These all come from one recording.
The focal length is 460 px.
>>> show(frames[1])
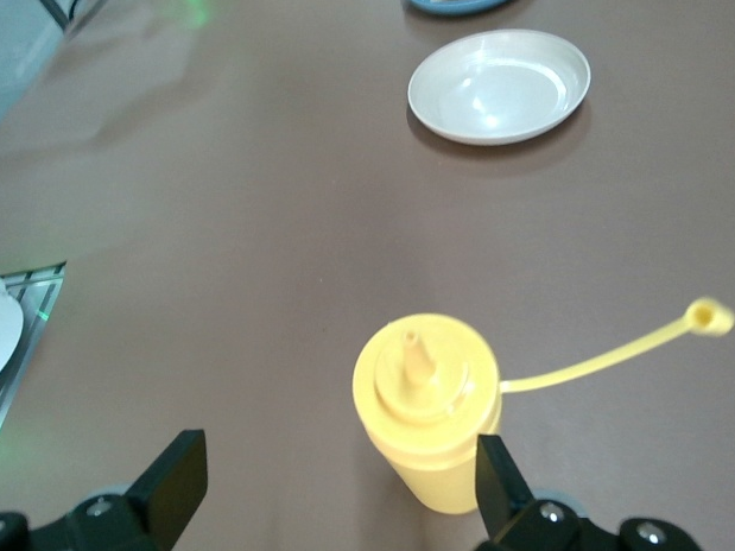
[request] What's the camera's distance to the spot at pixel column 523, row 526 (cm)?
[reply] 9.9 cm
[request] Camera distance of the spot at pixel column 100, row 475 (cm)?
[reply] 37.6 cm
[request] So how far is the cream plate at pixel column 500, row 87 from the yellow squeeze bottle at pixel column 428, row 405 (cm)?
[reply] 47.1 cm
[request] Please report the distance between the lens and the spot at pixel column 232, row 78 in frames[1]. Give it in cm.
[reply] 69.6 cm
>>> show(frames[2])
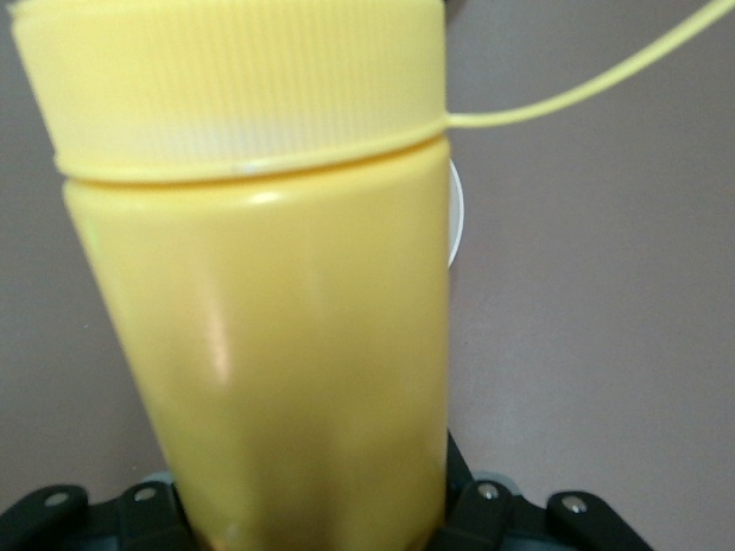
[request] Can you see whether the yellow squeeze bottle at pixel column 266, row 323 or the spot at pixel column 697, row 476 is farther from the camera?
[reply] the spot at pixel column 697, row 476
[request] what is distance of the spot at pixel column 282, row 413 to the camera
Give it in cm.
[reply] 7.7 cm
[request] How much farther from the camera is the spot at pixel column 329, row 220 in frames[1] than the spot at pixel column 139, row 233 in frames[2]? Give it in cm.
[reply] 41.6 cm
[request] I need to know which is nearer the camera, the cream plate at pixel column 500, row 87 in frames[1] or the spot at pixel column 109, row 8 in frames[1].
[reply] the cream plate at pixel column 500, row 87 in frames[1]
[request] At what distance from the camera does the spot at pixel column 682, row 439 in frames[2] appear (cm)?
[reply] 28.4 cm
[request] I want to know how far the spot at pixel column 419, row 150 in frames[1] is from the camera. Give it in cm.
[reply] 51.2 cm
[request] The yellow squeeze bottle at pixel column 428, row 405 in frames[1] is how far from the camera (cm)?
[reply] 17.2 cm
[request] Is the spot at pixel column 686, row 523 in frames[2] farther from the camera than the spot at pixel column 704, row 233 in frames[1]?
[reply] no
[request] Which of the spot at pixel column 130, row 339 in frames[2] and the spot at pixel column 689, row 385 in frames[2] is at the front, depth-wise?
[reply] the spot at pixel column 130, row 339 in frames[2]
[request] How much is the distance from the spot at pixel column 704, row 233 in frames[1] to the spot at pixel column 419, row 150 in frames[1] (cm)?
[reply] 28.2 cm
